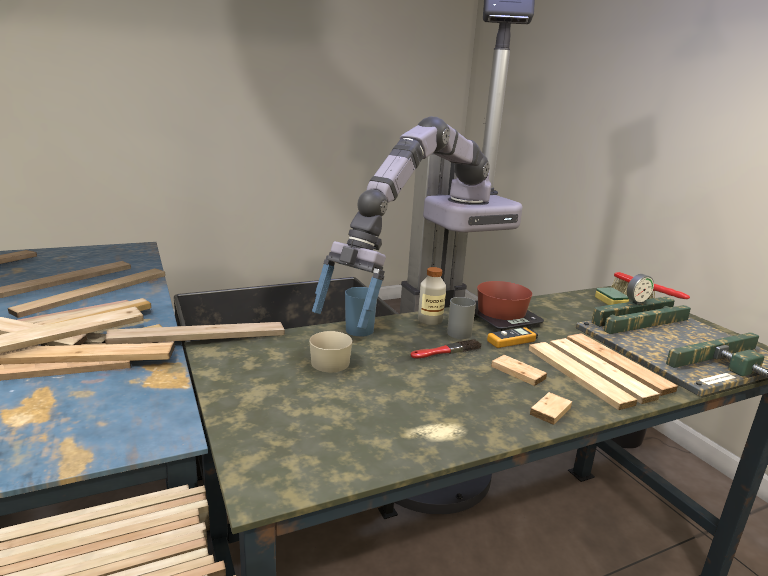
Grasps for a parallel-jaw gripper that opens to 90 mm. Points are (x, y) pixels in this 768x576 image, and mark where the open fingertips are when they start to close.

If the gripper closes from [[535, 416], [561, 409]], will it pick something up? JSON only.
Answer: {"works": false, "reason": "finger_hits_object"}

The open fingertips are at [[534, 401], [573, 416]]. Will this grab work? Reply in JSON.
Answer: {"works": true}

